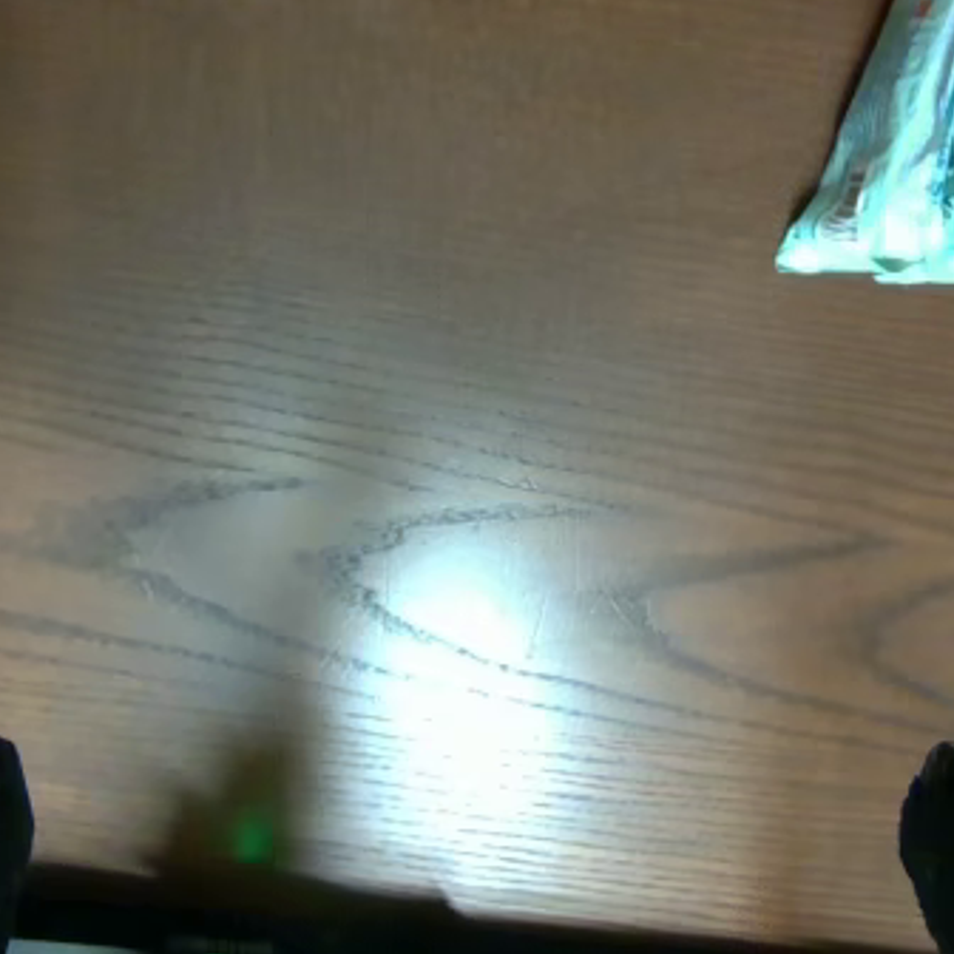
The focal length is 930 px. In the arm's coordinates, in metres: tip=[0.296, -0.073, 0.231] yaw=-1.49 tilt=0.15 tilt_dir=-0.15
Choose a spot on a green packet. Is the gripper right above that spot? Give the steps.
Green packet: at (912, 222)
Where the gripper would land: (436, 355)
Gap right in the picture ≈ 0.134 m
Gap up in the picture ≈ 0.050 m
Picture right, in the arm's axes = (cos(yaw), sin(yaw)) = (cos(-1.49), sin(-1.49)) = (0.081, -0.997)
Picture up, in the arm's axes = (-sin(yaw), cos(yaw)) = (0.997, 0.081)
Move = gap right · picture right + gap up · picture up = 0.134 · (0.081, -0.997) + 0.050 · (0.997, 0.081) = (0.061, -0.130) m
Target = tip + move = (0.296, -0.073) + (0.061, -0.130) = (0.357, -0.203) m
Length of the move = √(0.061² + (-0.130)²) = 0.144 m
Lined up (within 0.02 m)? 0.144 ≥ 0.02, so no
